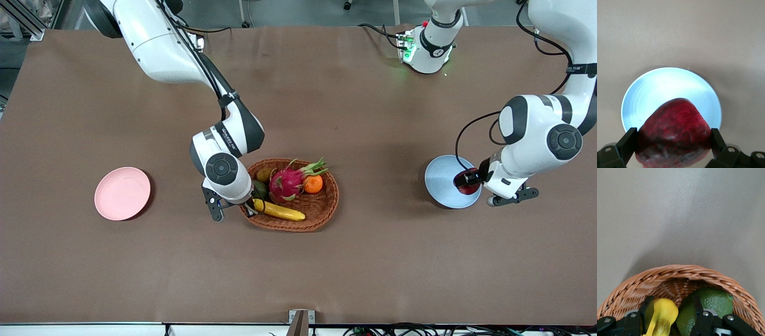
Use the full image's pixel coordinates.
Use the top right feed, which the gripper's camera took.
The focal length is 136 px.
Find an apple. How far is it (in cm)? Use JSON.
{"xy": [674, 131], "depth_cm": 12.5}
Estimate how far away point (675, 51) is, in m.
0.269
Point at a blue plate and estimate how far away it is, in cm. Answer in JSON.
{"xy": [671, 85], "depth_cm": 27.7}
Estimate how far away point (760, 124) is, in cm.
29.9
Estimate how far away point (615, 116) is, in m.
0.303
